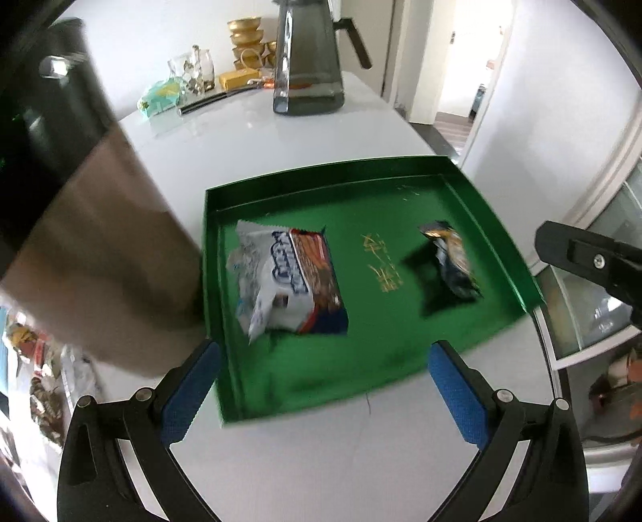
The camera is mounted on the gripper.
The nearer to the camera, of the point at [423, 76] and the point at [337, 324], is the point at [337, 324].
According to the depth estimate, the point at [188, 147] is 0.332 m from the camera.
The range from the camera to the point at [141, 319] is 0.126 m.
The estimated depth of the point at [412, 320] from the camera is 0.199 m.
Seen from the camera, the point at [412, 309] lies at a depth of 0.203 m.
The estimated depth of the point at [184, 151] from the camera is 0.325 m.
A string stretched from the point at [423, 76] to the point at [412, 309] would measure 2.195 m.
